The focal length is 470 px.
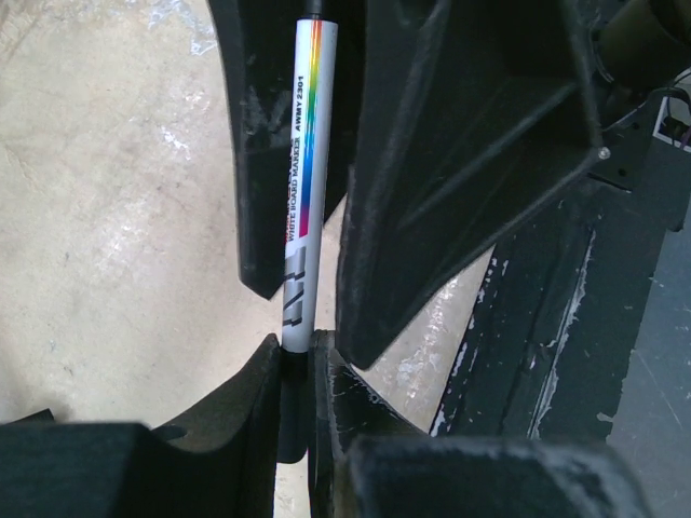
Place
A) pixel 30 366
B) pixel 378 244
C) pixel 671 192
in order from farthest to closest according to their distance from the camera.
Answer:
pixel 671 192 → pixel 30 366 → pixel 378 244

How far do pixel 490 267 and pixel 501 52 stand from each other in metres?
0.235

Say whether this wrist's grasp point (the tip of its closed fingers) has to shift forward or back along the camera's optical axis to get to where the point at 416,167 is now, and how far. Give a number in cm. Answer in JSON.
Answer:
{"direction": "back", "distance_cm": 5.0}

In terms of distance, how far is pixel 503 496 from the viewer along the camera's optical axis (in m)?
0.031

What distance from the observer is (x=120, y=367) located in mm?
278

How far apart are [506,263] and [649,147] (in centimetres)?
14.6

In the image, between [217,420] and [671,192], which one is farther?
[671,192]

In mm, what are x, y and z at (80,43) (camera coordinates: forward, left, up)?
(313, 184, 149)

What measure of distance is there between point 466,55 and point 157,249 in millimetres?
249

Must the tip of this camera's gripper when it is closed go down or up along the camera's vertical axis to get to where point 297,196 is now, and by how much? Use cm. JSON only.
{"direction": "up", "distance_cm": 4.2}

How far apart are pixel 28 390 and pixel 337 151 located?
251 millimetres

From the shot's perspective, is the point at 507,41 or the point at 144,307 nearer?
the point at 507,41

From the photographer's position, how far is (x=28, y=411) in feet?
0.871

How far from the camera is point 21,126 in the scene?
0.297 metres

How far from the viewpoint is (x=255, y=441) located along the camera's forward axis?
0.066 m

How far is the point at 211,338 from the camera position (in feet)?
0.947

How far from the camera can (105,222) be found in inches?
11.53

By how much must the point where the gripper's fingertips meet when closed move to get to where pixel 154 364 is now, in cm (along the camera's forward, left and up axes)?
(13.3, 10.4, -3.9)

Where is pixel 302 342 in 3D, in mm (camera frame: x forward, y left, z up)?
(136, 13, -25)

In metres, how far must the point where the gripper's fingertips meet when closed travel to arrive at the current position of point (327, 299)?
0.157

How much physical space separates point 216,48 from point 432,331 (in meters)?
0.249

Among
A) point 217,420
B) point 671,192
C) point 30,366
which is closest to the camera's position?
point 217,420

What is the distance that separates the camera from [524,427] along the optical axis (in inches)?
11.87

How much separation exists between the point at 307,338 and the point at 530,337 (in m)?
0.226

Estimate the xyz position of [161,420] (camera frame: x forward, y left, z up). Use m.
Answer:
(0.275, 0.112, -0.098)

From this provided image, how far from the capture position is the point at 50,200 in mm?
290

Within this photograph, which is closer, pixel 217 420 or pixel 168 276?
pixel 217 420
